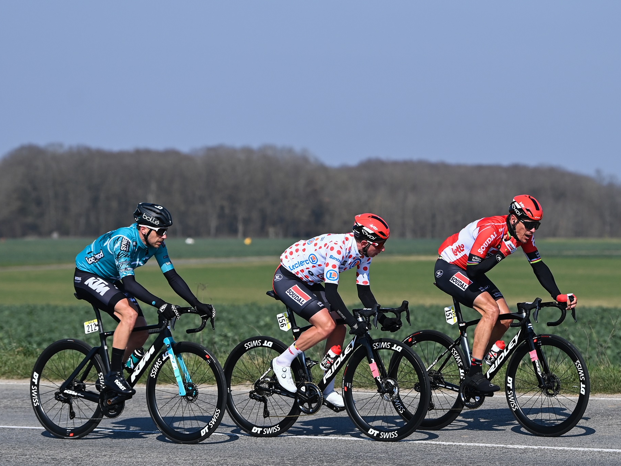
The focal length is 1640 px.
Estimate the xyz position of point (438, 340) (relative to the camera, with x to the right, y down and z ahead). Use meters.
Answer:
(1.13, 0.95, 14.49)

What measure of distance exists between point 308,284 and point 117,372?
1922 millimetres

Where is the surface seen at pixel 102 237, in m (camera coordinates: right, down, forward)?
(-1.77, 0.04, 13.93)

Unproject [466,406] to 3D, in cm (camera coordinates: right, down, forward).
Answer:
(135, 149, 1416)

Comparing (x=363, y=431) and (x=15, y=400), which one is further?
(x=15, y=400)

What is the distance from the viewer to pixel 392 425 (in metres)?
13.8

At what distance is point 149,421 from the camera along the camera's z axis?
1551 cm

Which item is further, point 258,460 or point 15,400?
point 15,400

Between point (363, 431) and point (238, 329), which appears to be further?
point (238, 329)

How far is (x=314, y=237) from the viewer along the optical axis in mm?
13438

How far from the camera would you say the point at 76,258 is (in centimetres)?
1421

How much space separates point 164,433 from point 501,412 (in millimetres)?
3770

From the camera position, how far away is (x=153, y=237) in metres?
13.4

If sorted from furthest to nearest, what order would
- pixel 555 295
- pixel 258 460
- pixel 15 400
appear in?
pixel 15 400 > pixel 555 295 > pixel 258 460

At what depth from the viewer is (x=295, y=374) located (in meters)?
14.0

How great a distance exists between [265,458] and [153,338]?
22.9 metres

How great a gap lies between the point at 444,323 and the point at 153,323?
7817 mm

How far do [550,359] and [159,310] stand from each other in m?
3.31

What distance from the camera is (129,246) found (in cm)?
1333

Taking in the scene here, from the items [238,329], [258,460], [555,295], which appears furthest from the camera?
[238,329]

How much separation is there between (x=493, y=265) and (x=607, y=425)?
5.84 ft

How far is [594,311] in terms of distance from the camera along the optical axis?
4661 centimetres

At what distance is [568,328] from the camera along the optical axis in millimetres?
37947
